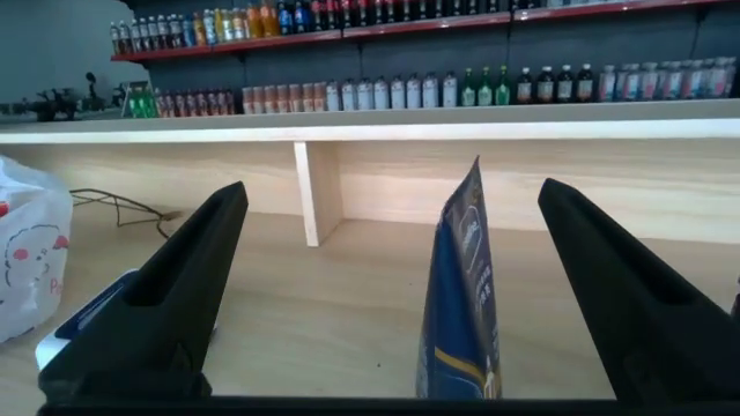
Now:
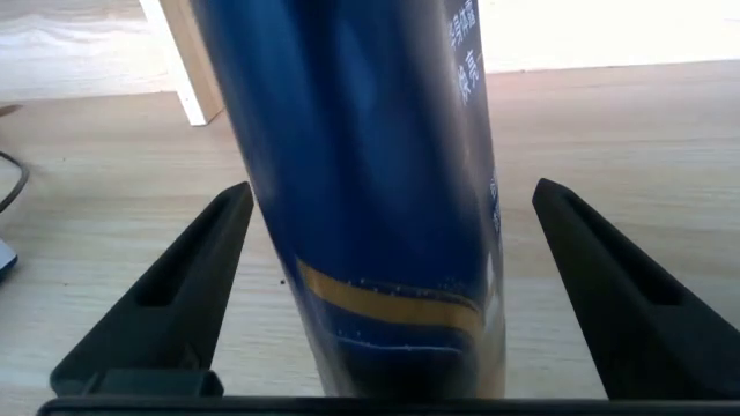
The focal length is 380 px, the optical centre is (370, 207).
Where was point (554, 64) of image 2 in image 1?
hidden
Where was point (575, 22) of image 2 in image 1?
hidden
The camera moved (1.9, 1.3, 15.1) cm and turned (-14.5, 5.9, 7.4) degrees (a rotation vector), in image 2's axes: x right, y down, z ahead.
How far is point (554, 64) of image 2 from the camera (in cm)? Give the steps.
Match in image 1: hidden, so can't triangulate
Depth ≈ 34.1 cm
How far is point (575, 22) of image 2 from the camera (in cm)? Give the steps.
Match in image 1: hidden, so can't triangulate
Depth ≈ 32.0 cm
